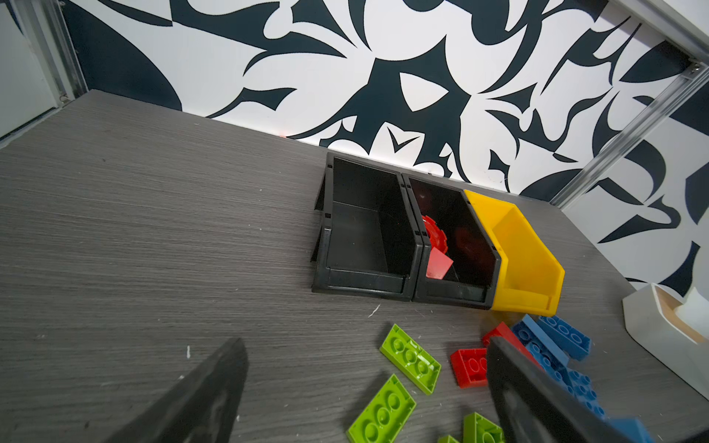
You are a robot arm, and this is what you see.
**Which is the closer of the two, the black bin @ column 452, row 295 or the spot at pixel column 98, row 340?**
That's the spot at pixel column 98, row 340.

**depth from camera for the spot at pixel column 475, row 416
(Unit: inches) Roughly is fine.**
Roughly 10 inches.

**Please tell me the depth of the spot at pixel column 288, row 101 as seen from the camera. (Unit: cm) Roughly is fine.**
It's about 51 centimetres away.

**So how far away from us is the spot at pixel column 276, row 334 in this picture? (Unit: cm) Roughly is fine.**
Looks like 25 centimetres.

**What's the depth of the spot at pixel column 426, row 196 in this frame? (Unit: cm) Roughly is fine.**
Roughly 43 centimetres.

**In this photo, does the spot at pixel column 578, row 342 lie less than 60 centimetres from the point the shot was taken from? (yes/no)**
yes

